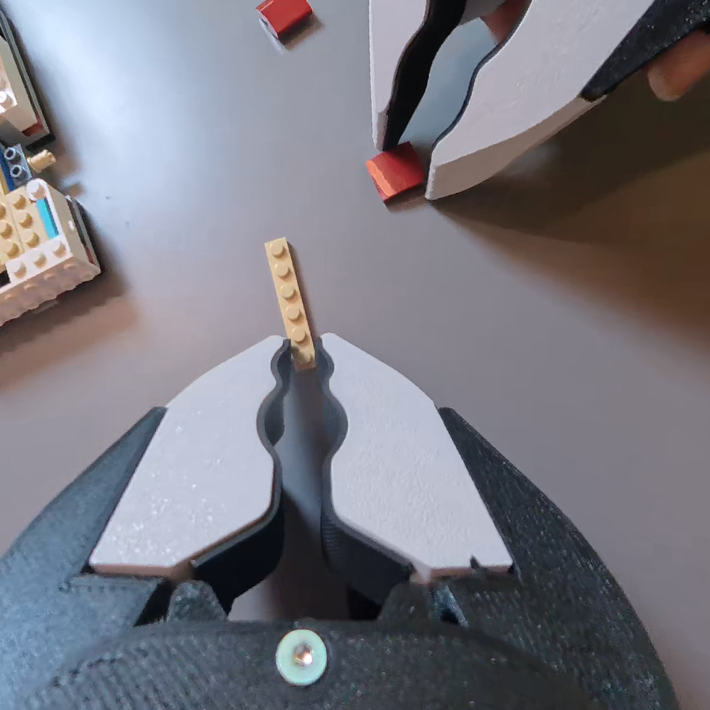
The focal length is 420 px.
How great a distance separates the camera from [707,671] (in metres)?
0.129

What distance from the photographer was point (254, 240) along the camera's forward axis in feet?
0.506

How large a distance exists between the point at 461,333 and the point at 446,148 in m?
0.056

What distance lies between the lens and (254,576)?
7.1cm

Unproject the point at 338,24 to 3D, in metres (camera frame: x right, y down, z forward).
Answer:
(-0.007, -0.126, 0.167)

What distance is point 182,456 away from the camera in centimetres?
7.8

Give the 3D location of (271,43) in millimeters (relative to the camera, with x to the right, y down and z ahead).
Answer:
(-34, -122, 167)

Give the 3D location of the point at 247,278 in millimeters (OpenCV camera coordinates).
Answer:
(-40, -28, 152)

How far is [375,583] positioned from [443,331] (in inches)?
3.68

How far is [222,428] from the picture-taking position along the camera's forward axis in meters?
0.086

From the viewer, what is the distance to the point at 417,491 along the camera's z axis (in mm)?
77

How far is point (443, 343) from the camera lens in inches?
5.77

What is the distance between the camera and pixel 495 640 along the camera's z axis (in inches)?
2.09

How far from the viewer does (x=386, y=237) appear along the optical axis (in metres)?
0.153

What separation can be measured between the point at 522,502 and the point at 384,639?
3.8cm

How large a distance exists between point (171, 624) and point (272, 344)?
0.253ft
